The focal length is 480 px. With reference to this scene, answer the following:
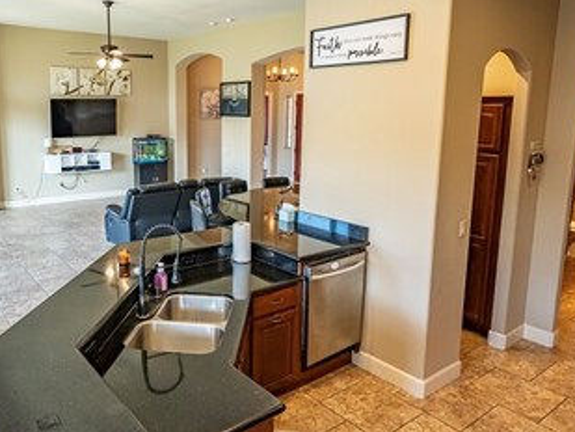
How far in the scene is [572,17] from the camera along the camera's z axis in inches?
146

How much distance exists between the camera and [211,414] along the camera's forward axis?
1.66 m

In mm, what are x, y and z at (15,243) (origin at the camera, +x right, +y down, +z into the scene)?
(-3685, 357, 6096)

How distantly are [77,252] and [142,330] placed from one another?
3.89 metres

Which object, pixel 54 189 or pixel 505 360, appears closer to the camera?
pixel 505 360

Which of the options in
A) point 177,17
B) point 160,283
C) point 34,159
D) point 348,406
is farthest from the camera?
point 34,159

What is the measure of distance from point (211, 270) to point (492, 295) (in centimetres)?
239

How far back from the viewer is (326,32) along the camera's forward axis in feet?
11.3

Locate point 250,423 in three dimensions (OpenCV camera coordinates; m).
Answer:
(-0.14, 0.69, 1.64)

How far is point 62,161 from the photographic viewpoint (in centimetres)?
829

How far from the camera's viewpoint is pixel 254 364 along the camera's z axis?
296 cm

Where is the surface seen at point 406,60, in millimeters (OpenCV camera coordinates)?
(720, -977, 3033)

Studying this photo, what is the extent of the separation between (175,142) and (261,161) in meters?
2.50

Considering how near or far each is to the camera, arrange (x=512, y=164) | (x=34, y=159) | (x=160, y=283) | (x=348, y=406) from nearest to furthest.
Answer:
(x=160, y=283), (x=348, y=406), (x=512, y=164), (x=34, y=159)

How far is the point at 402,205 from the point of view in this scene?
3.23 m

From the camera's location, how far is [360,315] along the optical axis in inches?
141

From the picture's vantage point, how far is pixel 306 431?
9.56 feet

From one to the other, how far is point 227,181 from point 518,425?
14.6ft

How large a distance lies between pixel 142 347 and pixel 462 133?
2.30 m

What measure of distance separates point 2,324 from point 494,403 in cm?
381

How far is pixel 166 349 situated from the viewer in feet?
8.42

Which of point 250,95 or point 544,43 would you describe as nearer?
point 544,43

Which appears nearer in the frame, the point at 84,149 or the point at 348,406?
the point at 348,406
